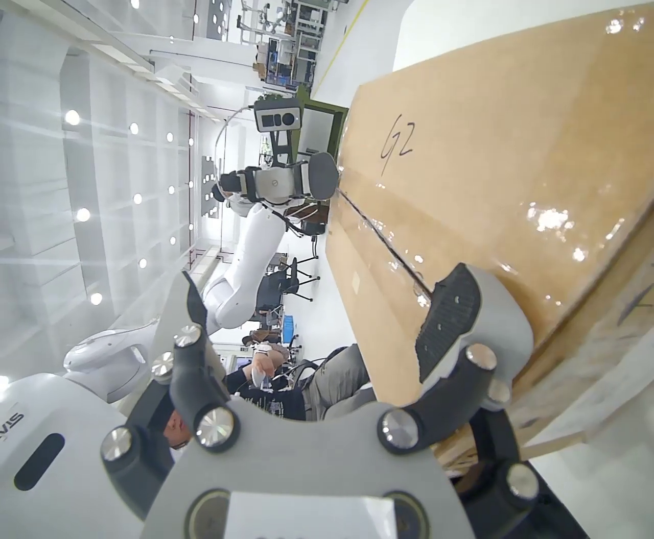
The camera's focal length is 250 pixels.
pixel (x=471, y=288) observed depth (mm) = 74
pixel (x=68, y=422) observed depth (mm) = 303
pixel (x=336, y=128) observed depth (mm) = 1592
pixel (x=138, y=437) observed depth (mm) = 61
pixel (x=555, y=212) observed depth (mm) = 71
